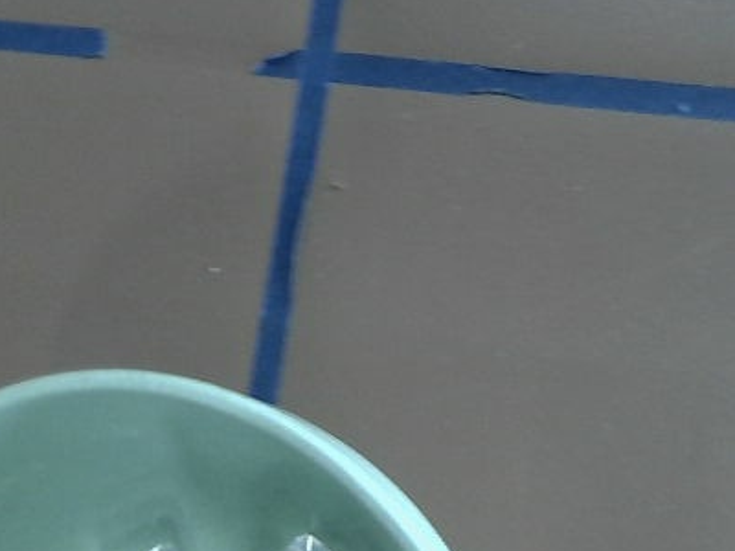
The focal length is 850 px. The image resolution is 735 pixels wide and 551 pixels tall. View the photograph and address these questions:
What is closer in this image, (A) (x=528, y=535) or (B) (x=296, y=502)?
(B) (x=296, y=502)

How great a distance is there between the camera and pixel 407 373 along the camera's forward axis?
0.262 metres

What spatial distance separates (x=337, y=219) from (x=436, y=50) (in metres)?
0.061

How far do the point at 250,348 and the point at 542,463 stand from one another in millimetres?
98

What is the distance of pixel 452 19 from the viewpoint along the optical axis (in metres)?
0.263

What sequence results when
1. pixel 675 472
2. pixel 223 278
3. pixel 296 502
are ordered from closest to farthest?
1. pixel 296 502
2. pixel 675 472
3. pixel 223 278

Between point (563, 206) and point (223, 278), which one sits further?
point (223, 278)

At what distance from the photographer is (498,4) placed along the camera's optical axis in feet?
0.855

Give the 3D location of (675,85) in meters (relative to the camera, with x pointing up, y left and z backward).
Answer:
(0.057, -0.092, -0.249)

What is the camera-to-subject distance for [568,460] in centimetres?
25.0

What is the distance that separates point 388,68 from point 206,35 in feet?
0.200

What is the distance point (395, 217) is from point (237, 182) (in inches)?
2.07

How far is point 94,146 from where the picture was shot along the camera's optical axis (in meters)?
0.286

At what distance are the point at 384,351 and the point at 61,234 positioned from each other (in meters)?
0.114

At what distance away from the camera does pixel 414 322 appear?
262 mm

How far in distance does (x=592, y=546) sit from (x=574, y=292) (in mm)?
75

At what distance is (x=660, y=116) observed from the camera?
0.249 m

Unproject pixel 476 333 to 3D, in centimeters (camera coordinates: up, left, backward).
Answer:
(-1.8, -3.3, -25.8)

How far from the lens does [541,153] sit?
25.6cm

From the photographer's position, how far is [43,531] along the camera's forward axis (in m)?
0.199

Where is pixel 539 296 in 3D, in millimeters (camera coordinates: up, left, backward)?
(-6, -52, -254)

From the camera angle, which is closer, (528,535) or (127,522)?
(127,522)

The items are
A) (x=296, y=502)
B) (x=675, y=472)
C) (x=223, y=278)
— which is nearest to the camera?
(x=296, y=502)
